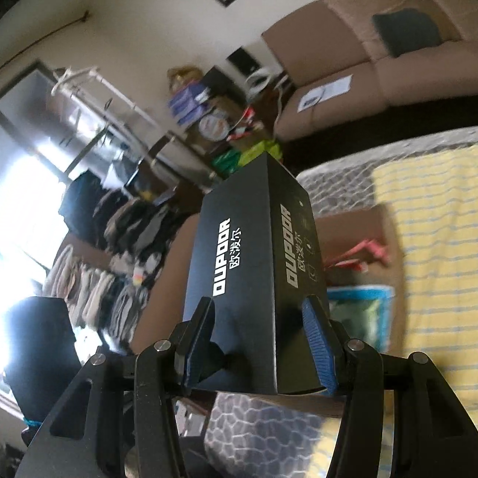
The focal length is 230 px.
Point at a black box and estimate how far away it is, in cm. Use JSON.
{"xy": [257, 224], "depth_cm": 14.5}
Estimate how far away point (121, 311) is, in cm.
77.0
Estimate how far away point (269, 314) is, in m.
0.110
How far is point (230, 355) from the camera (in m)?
0.112
